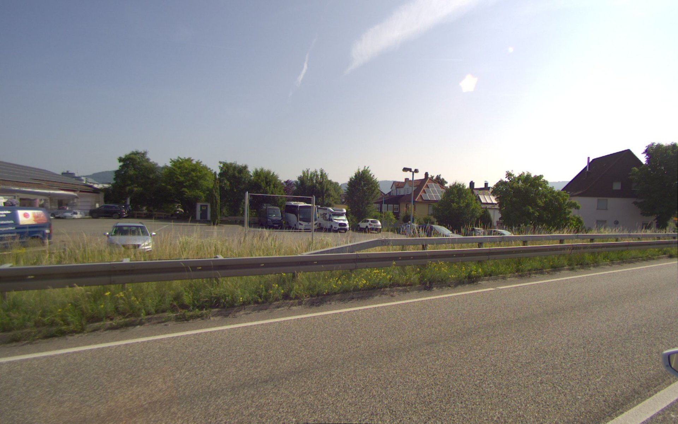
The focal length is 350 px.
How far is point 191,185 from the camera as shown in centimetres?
5051

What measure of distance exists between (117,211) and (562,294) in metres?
49.5

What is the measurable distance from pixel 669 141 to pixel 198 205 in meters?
64.7

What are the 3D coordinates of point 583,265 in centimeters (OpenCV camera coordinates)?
(743, 150, 1067)

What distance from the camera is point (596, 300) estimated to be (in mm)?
6320

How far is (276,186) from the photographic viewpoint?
164 ft

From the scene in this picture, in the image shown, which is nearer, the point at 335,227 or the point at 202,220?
the point at 335,227

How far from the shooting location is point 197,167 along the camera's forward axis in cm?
5207

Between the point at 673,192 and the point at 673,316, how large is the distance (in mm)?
53519

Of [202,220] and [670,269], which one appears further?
[202,220]

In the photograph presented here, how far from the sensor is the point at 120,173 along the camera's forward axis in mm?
51397

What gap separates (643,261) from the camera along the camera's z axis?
11793 mm

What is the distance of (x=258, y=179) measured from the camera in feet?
160

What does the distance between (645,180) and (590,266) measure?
4813 cm

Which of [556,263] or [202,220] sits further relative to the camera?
[202,220]

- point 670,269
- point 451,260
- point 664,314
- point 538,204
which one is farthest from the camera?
point 538,204

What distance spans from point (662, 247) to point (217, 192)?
3947cm

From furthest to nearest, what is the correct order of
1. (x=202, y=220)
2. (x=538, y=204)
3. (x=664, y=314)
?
(x=202, y=220), (x=538, y=204), (x=664, y=314)

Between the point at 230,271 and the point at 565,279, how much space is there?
7756mm

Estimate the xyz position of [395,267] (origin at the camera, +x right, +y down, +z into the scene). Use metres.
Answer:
(1.17, 1.11, 7.54)

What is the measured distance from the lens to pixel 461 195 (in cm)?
4853

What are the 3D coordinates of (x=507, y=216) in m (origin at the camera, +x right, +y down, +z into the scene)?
(12.41, 0.14, 25.95)

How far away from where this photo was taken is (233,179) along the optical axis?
159ft
